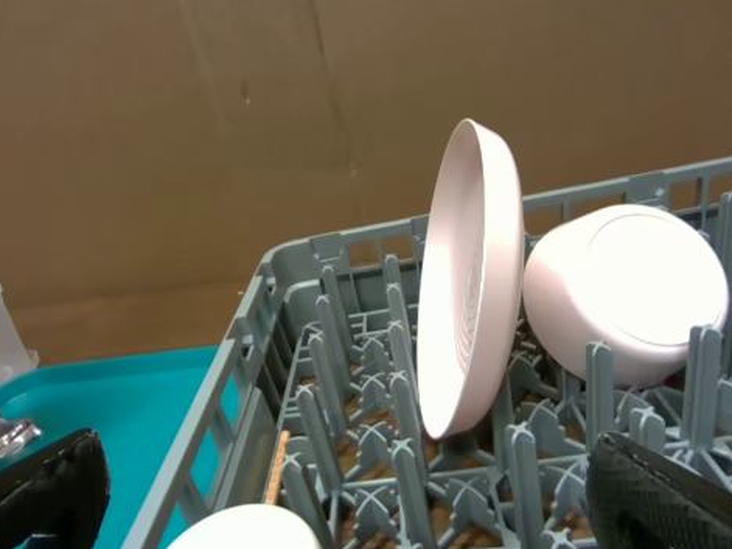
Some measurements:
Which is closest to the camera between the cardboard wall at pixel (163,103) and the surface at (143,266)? The cardboard wall at pixel (163,103)
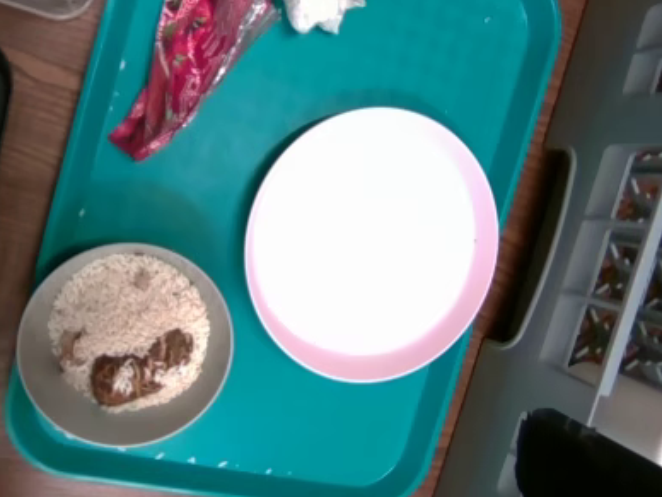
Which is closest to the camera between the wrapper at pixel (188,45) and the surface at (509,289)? The wrapper at pixel (188,45)
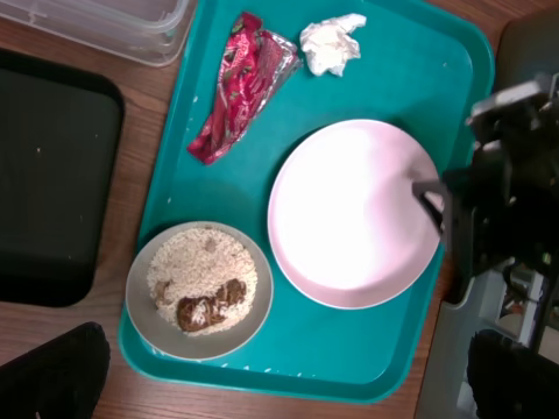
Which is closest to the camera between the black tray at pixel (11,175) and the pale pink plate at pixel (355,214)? The black tray
